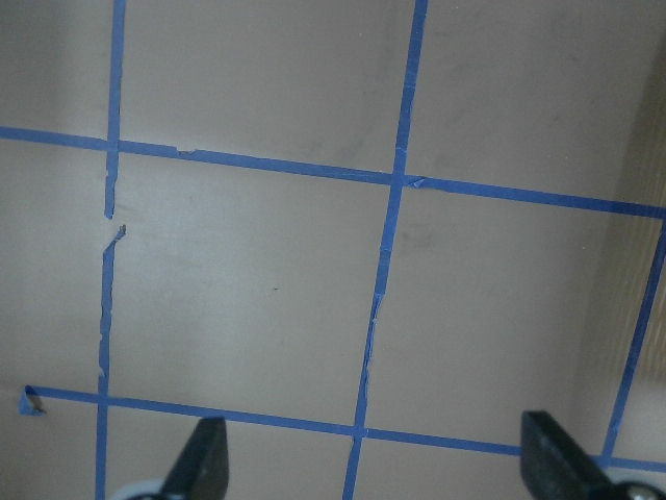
1. Find the distance between the point at x=555, y=110 and the camera.
39.9cm
2. Estimate the distance from the camera to the point at x=561, y=189.
41.1cm
3. Let me know the depth of the point at x=359, y=390.
45.0cm
4. Say the depth of the point at x=391, y=375.
44.7cm
